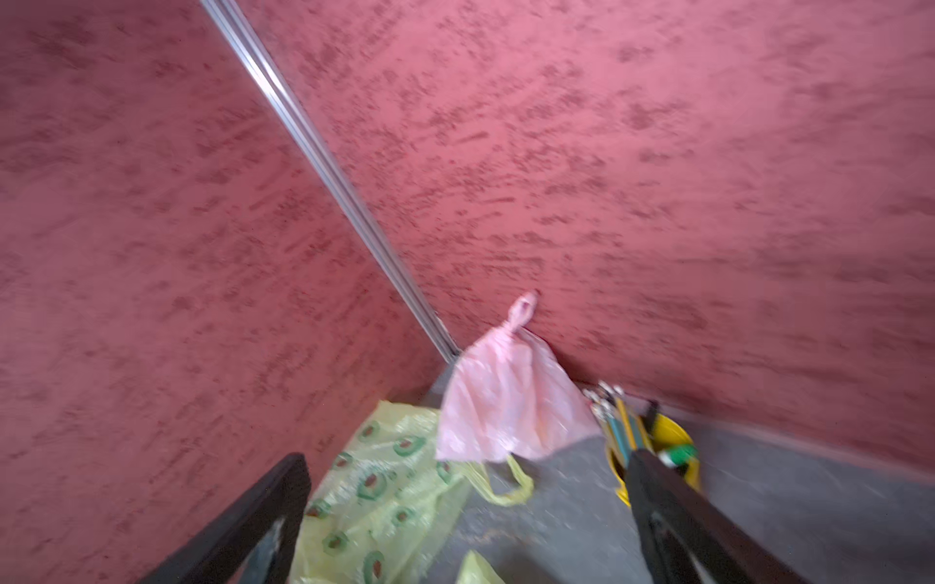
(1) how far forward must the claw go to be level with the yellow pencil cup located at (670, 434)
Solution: 22.6 cm.
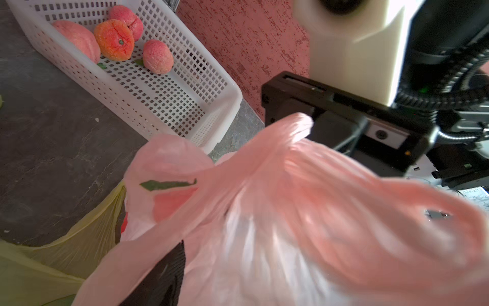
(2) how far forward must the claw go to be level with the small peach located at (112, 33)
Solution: 31.2 cm.
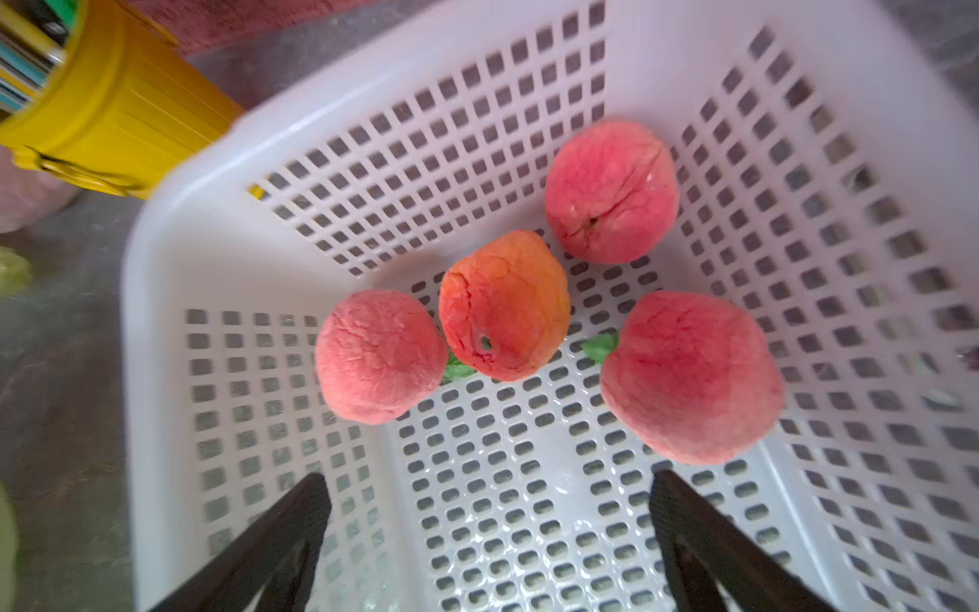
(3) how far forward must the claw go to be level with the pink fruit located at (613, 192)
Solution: 8.9 cm.
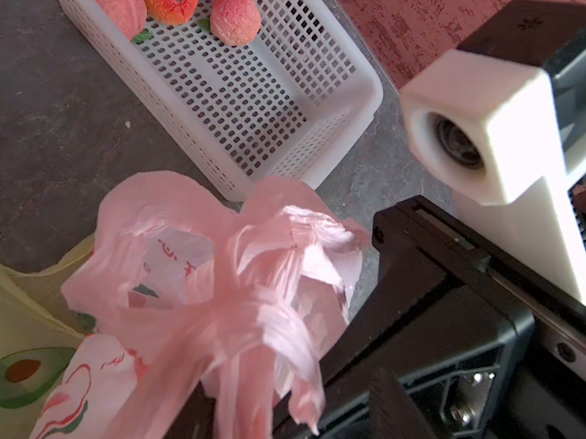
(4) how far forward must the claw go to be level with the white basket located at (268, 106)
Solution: 43.5 cm.
